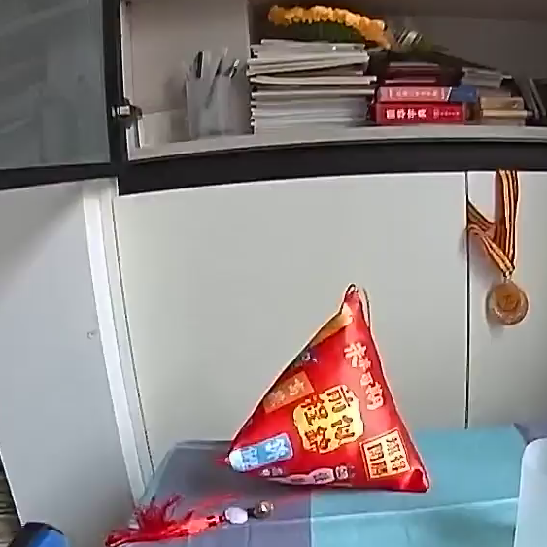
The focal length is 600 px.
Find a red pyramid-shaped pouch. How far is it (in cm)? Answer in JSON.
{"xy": [326, 427], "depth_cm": 55.6}
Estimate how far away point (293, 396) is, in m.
0.563
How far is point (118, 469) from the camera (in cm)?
89.0
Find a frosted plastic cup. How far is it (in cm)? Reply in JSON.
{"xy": [537, 528], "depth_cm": 44.1}
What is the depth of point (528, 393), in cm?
93.1
